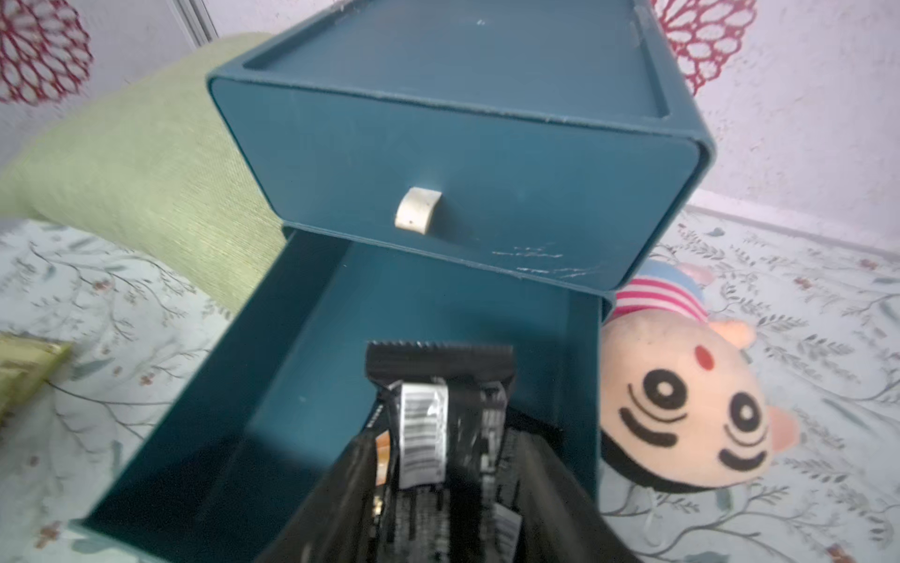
Suppose you stand behind the camera facing the same way. Which shoulder, right or left, is the green cushion at (x=138, y=172) closer to?
(A) left
(B) right
A
Would the drawer at (x=267, y=415) appear on the left or right if this photo were shown mirrored?
(A) right
(B) left
A
Which vertical line of a 3x3 composition grid lies closer to the green cushion at (x=138, y=172): right or left?
(A) right
(B) left
B
